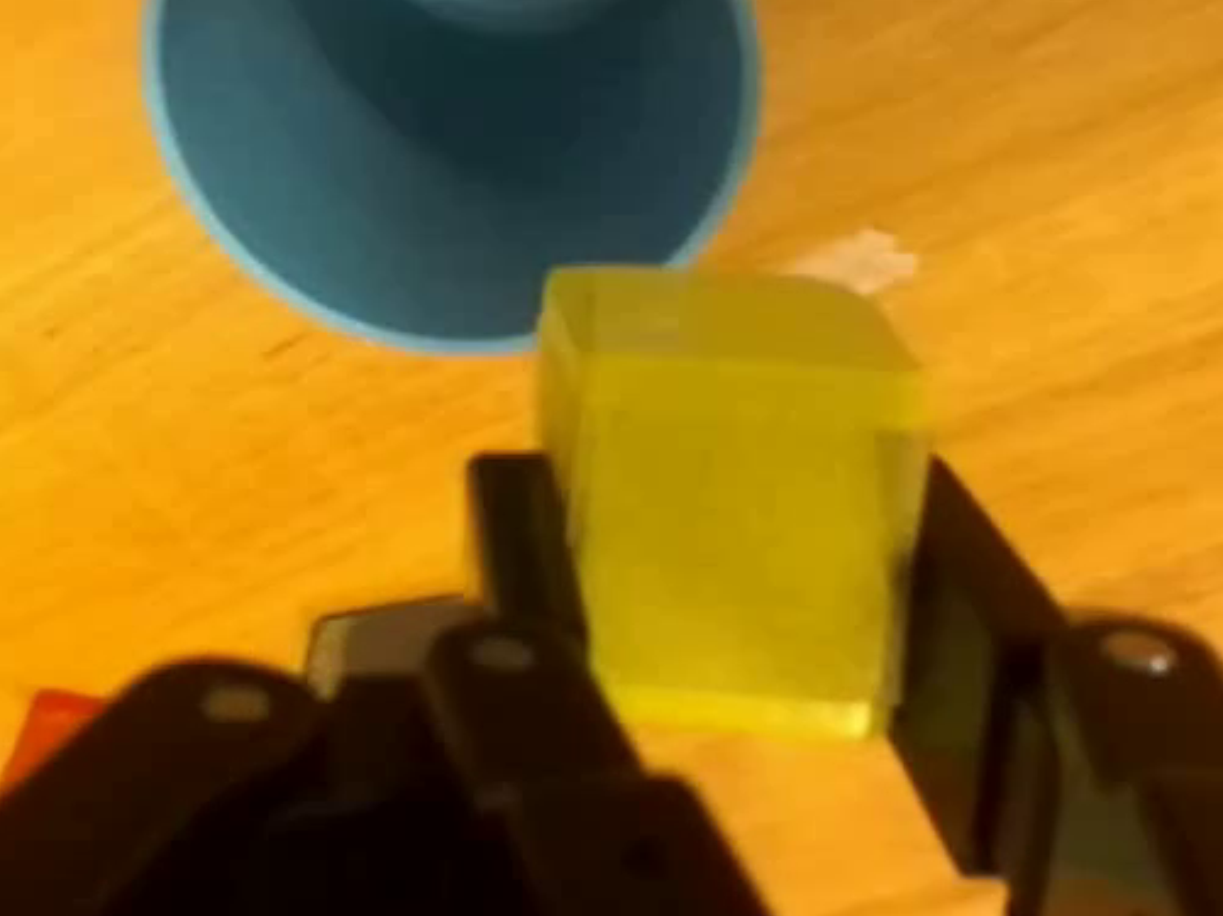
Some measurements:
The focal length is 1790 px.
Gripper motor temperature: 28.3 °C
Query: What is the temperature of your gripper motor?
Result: My gripper motor is at 28.3 °C.
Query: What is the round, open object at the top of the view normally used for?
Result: Holding drinks
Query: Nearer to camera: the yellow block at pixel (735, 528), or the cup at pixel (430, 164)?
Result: yellow block
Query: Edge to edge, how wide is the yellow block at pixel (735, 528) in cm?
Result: 3.1
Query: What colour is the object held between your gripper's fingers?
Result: Yellow
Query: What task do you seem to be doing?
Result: Putting a block into a cup
